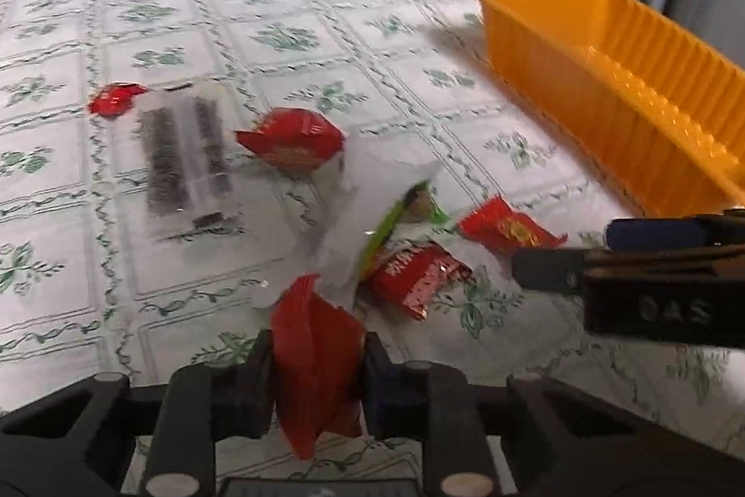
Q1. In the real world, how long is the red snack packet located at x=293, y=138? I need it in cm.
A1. 5.3 centimetres.

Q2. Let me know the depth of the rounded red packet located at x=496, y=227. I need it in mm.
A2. 238 millimetres.

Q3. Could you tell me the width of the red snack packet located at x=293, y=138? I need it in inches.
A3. 1.3 inches.

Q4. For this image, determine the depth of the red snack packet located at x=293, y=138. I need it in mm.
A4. 242 millimetres.

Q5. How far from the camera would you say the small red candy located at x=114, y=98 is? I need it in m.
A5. 0.299 metres.

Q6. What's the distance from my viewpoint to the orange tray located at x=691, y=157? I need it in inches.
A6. 8.4 inches.

